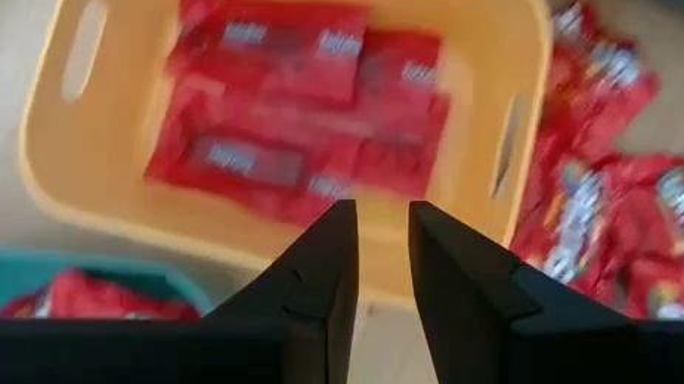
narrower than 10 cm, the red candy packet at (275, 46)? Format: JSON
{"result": true}
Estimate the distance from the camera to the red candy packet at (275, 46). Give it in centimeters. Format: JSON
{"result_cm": 25.9}
